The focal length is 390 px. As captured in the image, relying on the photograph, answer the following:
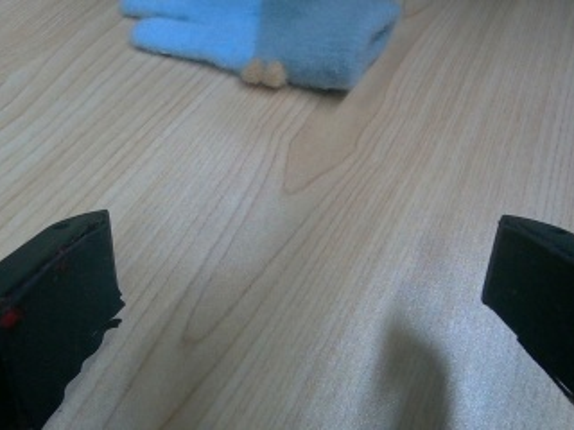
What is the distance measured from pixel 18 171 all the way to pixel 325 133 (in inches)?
4.42

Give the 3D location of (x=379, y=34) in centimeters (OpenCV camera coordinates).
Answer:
(4.0, -7.8, 17.1)

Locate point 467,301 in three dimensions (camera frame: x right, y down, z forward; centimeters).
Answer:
(5.3, 2.6, 11.7)

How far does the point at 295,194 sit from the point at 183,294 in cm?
5.0

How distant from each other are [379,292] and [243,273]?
4.1 cm

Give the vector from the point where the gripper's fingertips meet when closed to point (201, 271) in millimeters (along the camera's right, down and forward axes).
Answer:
(-28, 9, 2)

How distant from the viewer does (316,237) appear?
4.94 inches

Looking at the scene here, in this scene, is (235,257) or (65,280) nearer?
(65,280)

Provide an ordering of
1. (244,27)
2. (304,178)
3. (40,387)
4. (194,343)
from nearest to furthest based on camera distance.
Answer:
(40,387), (194,343), (304,178), (244,27)

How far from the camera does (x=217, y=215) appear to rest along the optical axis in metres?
0.127

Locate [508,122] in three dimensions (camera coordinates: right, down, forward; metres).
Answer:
(0.089, -0.037, 0.162)

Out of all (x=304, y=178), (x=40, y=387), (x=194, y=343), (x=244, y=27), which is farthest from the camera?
(x=244, y=27)

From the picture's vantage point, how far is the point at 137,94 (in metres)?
0.157

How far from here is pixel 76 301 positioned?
71 mm

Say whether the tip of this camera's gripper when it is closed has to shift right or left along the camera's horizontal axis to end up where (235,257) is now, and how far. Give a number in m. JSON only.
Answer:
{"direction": "left", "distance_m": 0.019}

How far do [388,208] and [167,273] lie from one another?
7.5 centimetres

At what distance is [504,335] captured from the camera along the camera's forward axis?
0.369 ft

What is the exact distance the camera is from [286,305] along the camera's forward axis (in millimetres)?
113

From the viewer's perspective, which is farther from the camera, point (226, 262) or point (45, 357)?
point (226, 262)

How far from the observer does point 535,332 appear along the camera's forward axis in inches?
3.09

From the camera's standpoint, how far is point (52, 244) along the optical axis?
0.069 meters

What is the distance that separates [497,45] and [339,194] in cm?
12.4

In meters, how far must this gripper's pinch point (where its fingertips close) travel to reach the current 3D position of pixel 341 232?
0.020

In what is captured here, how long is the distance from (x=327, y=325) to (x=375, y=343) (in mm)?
14

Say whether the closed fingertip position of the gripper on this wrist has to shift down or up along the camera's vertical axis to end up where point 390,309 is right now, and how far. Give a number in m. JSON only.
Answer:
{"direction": "down", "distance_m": 0.020}

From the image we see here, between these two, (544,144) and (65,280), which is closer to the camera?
(65,280)

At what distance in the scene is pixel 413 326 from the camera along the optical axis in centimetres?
11.2
